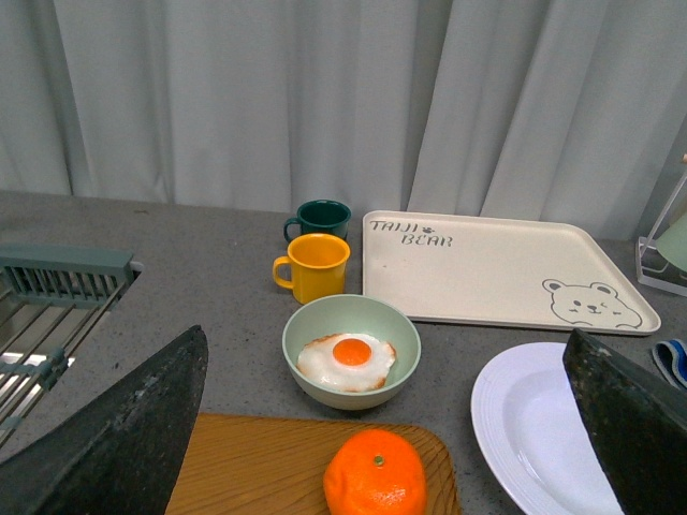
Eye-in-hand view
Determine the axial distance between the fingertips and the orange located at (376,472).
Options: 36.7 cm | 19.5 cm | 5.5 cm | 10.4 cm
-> 10.4 cm
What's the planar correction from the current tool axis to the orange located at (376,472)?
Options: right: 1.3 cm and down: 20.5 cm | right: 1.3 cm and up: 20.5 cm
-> right: 1.3 cm and down: 20.5 cm
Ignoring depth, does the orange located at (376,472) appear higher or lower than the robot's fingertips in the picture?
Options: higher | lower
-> lower
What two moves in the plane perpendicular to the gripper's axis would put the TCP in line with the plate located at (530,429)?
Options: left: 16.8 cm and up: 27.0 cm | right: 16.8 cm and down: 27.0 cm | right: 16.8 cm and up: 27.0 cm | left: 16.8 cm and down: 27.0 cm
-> right: 16.8 cm and down: 27.0 cm
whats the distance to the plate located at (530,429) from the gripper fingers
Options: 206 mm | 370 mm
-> 370 mm
